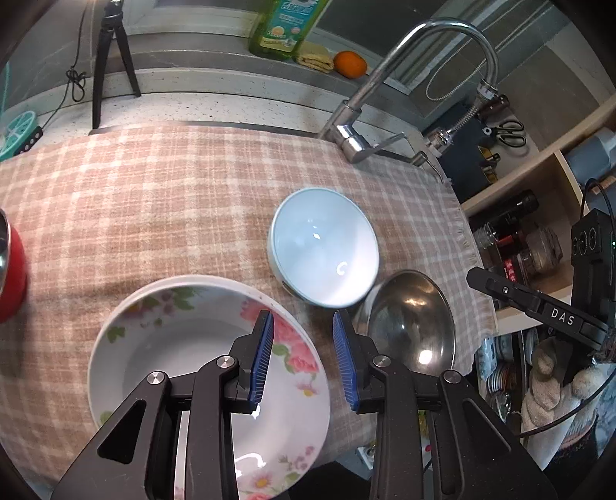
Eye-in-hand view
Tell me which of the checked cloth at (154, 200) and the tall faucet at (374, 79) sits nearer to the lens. The checked cloth
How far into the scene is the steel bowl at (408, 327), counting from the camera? About 23.1 cm
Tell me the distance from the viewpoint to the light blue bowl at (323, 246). About 24.6 cm
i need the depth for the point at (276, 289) About 22.8 cm
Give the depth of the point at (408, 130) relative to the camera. About 55.6 cm
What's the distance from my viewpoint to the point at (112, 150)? About 19.3 cm
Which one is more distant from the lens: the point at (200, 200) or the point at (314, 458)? The point at (200, 200)
